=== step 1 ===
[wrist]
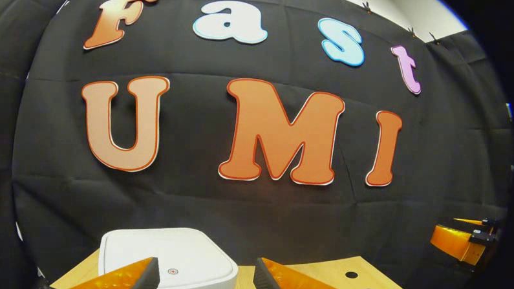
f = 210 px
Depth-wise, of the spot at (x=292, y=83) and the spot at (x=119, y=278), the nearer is the spot at (x=119, y=278).
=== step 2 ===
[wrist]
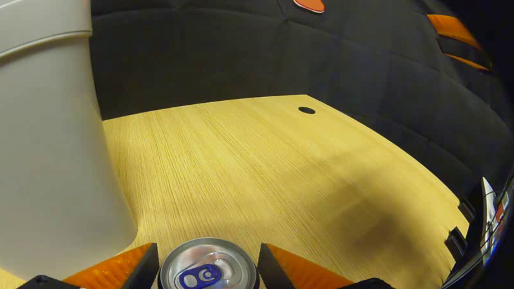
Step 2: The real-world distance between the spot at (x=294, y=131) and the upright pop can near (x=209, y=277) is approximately 0.44 metres.
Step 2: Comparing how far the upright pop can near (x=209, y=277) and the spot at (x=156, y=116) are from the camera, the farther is the spot at (x=156, y=116).
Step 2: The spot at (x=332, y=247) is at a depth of 0.25 metres.
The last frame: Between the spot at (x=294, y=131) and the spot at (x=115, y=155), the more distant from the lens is the spot at (x=294, y=131).
